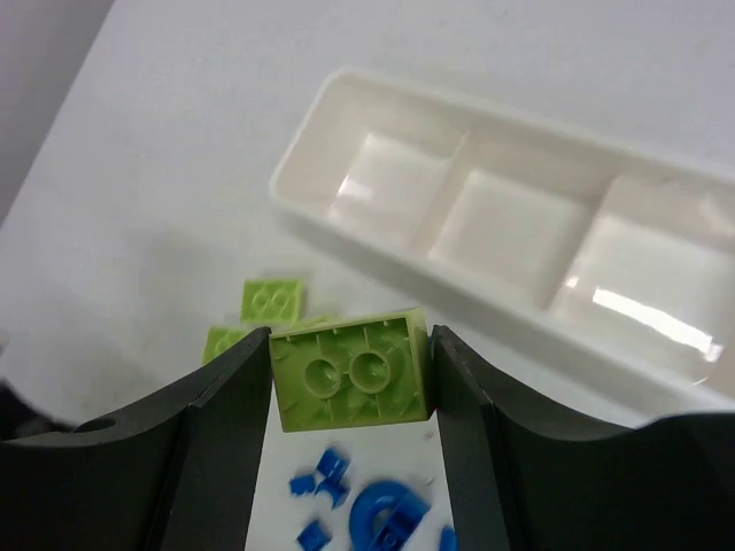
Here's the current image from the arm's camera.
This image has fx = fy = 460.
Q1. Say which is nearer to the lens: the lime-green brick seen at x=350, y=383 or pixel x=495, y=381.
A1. Looks like pixel x=495, y=381.

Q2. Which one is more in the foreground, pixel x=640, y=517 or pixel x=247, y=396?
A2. Pixel x=640, y=517 is in front.

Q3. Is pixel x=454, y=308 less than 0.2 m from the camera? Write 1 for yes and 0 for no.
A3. 0

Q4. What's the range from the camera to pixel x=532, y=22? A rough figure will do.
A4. Estimated at 0.31 m.

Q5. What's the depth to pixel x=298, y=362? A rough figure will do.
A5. 0.14 m.

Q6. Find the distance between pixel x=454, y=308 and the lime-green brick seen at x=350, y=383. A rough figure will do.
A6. 0.17 m

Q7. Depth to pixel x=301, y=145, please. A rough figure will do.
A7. I'd say 0.30 m.

